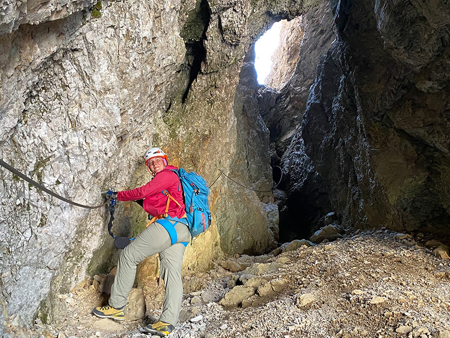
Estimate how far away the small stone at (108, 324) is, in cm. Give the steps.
Edges: (93, 323), (124, 329)
Actual span ≈ 38.7 cm
Span in pixels = √((124 − 93)² + (329 − 323)²) = 32 px
Focal length ≈ 360 px
Distance from the camera = focal length × actual span ÷ span in pixels = 360 × 38.7 ÷ 32 = 435.4 cm
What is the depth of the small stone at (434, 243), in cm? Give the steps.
Edges: (424, 245), (442, 243)
Actual span ≈ 34.3 cm
Span in pixels = √((442 − 424)² + (245 − 243)²) = 18 px
Distance from the camera = focal length × actual span ÷ span in pixels = 360 × 34.3 ÷ 18 = 686.0 cm
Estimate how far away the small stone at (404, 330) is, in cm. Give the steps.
Edges: (395, 330), (412, 329)
Actual span ≈ 17.5 cm
Span in pixels = √((412 − 395)² + (330 − 329)²) = 17 px
Distance from the camera = focal length × actual span ÷ span in pixels = 360 × 17.5 ÷ 17 = 370.6 cm
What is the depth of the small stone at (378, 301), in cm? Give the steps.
Edges: (368, 302), (386, 299)
Actual span ≈ 22.4 cm
Span in pixels = √((386 − 368)² + (302 − 299)²) = 18 px
Distance from the camera = focal length × actual span ÷ span in pixels = 360 × 22.4 ÷ 18 = 448.0 cm
